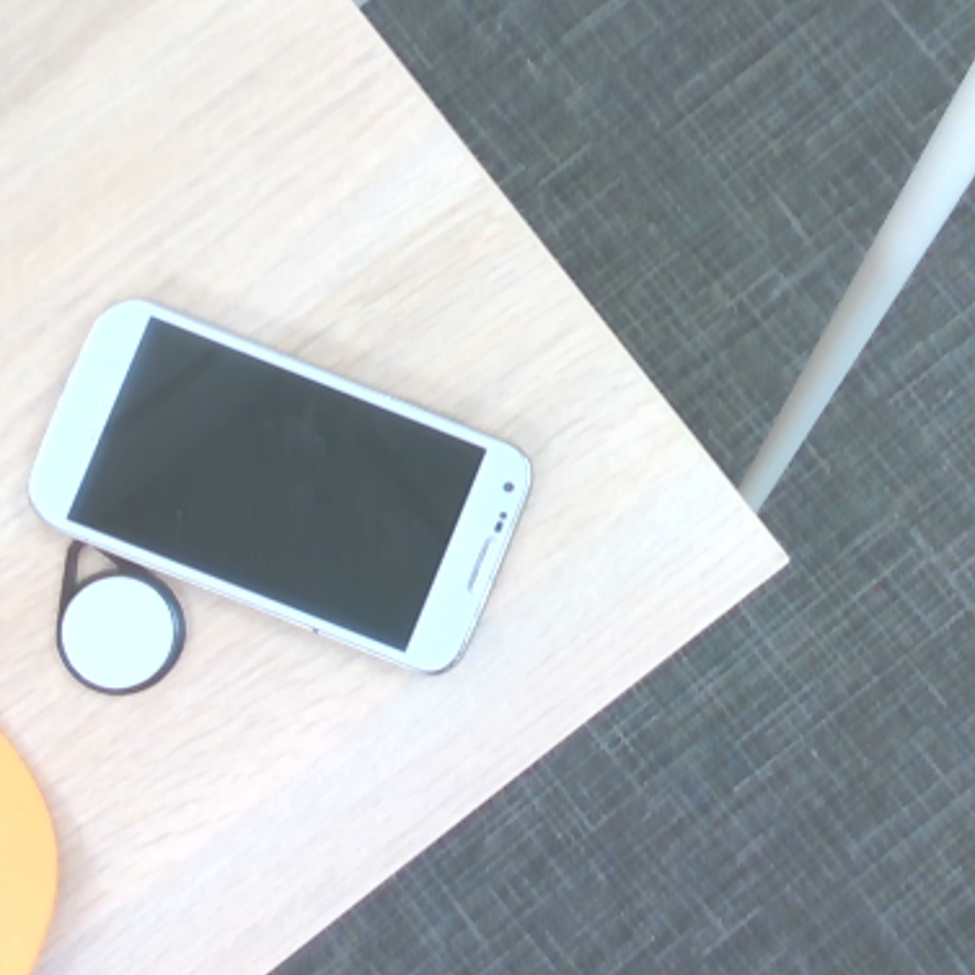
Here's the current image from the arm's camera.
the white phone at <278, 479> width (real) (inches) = 2.6
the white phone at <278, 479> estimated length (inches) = 5.0
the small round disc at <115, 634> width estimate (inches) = 1.4
